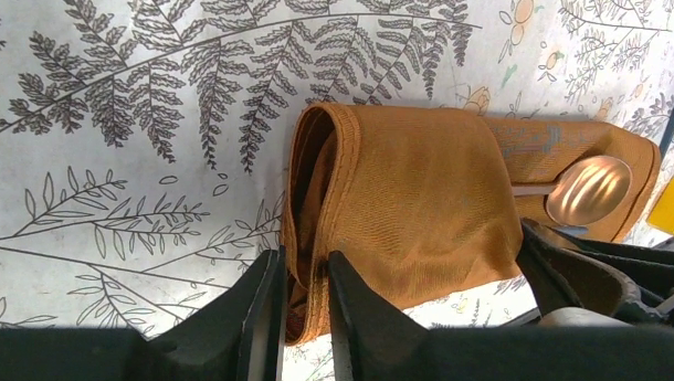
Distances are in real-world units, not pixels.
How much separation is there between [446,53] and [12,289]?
15.9cm

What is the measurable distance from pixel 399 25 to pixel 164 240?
102mm

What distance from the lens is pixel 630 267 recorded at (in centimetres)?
19.5

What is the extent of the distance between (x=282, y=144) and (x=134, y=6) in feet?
0.19

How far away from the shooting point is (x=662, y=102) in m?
0.36

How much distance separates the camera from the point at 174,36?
4.43 inches

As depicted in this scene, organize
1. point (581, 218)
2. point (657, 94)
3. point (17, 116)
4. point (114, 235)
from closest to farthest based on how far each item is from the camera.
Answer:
point (17, 116)
point (114, 235)
point (581, 218)
point (657, 94)

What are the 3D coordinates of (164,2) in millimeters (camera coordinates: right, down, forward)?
(-40, -44, 108)

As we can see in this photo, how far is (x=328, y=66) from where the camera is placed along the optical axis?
0.482 feet

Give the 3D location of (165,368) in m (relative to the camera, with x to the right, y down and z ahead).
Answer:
(-0.016, 0.016, 0.042)

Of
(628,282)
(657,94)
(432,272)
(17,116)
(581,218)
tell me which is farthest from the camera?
(657,94)

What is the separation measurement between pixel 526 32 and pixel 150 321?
18.9 centimetres

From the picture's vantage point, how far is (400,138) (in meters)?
0.16

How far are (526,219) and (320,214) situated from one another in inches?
5.60

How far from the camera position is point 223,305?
95 mm

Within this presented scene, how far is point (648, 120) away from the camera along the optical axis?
14.20 inches

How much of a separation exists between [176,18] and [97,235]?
0.06 meters

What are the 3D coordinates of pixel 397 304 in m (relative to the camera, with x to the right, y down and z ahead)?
(0.025, 0.047, 0.198)

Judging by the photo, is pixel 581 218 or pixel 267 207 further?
pixel 581 218

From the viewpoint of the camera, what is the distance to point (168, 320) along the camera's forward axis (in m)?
0.15

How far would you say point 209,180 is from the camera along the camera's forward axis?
0.14 meters

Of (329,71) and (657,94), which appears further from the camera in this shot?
(657,94)

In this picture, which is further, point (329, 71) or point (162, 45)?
point (329, 71)
